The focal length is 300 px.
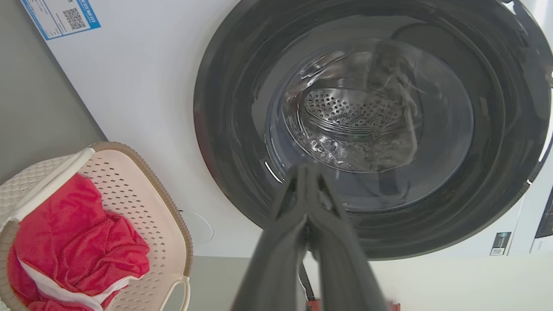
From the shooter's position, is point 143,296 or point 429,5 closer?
point 429,5

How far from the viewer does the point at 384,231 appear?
504mm

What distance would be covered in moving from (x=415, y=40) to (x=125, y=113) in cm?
45.5

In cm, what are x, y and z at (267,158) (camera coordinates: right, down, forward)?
(-1.4, 0.5, 49.3)

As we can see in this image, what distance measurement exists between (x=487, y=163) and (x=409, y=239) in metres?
0.173

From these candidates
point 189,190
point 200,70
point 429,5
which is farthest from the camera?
point 189,190

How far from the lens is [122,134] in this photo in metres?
0.551

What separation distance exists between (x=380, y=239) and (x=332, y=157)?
0.157 metres

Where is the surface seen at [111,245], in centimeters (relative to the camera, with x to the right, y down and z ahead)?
(-25.4, 13.9, 50.7)

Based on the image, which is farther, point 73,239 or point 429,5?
point 73,239

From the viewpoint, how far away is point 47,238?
1.452 ft

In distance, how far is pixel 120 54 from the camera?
45.1 cm

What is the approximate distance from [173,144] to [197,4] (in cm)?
24.3

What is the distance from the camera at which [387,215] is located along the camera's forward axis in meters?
0.509

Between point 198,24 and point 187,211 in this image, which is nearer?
point 198,24

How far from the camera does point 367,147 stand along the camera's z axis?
0.494 meters

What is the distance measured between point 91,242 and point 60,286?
0.067 metres

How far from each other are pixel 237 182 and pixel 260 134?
0.314 ft

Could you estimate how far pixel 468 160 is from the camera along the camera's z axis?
1.368ft

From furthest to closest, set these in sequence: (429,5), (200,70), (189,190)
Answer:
(189,190) → (200,70) → (429,5)

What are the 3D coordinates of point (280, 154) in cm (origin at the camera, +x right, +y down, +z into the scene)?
(0.5, -0.2, 49.6)

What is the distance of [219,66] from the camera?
15.68 inches

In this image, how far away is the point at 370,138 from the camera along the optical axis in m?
0.483
